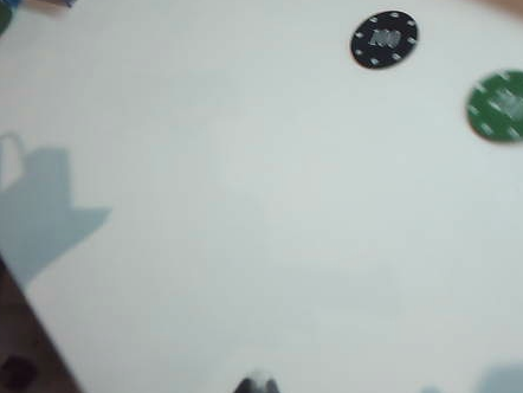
Query: Quick one: is the black chip at (385, 39) under 0.07 m wide? True or false?
Result: true
